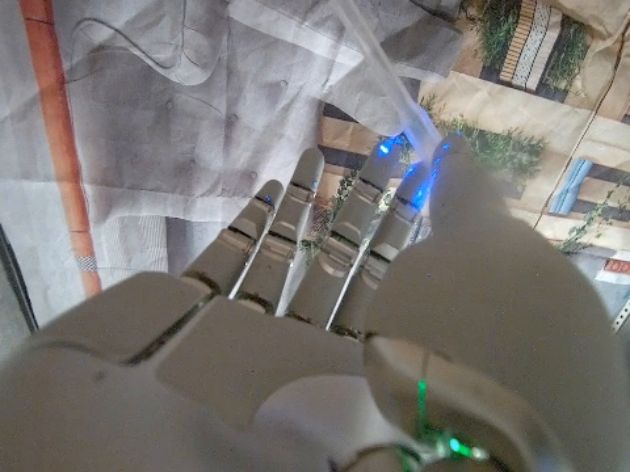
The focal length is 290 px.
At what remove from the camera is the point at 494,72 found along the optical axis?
1.749ft

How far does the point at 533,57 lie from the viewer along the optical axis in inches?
21.00

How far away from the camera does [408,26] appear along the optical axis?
0.51 metres

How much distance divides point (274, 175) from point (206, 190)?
13.3 centimetres

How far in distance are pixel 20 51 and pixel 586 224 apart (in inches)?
46.15

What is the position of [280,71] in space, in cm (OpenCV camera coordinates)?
(-5.8, -25.7, 50.5)

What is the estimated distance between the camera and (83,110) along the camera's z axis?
0.50m

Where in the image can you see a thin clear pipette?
(382, 80)

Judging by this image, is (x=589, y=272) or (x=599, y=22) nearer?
(x=599, y=22)

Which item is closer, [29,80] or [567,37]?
[29,80]

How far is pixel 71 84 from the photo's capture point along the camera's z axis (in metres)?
0.48

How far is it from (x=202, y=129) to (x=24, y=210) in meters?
0.35

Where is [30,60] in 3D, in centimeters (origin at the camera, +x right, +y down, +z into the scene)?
(-43.2, -24.6, 46.5)

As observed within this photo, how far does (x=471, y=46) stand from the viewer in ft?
1.68

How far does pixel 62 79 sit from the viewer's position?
1.578ft

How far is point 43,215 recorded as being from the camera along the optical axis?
1.806 feet

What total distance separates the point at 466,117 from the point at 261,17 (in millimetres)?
398

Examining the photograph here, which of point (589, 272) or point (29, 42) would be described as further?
point (589, 272)
